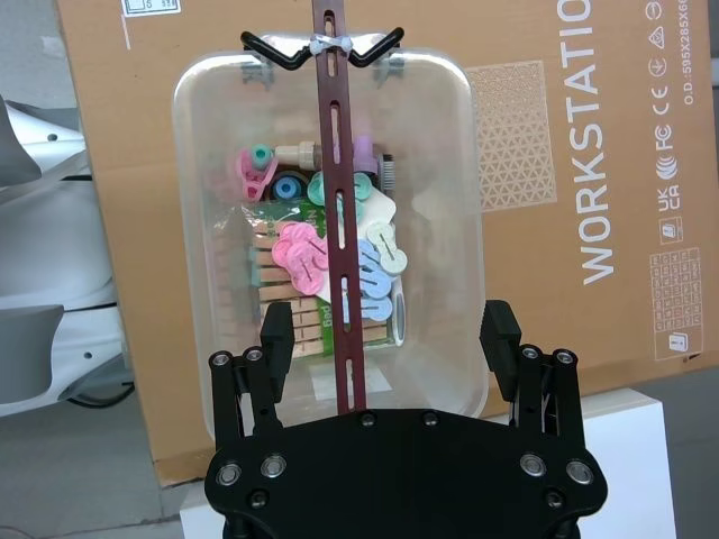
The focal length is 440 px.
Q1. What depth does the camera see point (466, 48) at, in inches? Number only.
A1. 17.5

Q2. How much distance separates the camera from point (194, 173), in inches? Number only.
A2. 10.4

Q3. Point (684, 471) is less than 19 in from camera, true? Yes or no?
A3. No.

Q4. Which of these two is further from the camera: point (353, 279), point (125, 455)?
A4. point (125, 455)

